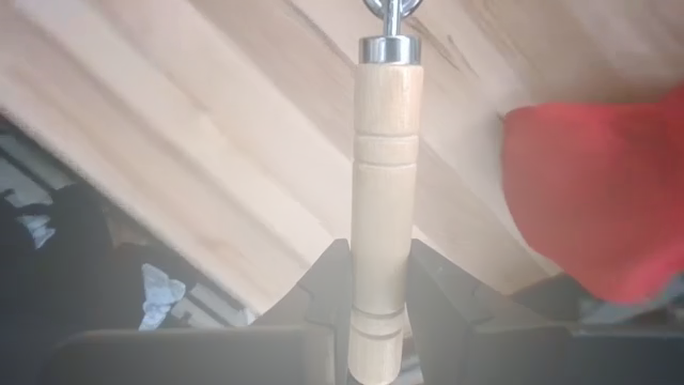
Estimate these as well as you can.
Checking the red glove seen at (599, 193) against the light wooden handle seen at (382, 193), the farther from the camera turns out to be the red glove.
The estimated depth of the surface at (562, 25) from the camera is 154mm.
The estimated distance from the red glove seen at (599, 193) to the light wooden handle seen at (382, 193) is 107mm.
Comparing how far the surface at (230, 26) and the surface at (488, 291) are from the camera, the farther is the surface at (230, 26).
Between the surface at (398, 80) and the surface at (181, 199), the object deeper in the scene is the surface at (181, 199).
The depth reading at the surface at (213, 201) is 265mm.
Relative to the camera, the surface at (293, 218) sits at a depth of 254mm.
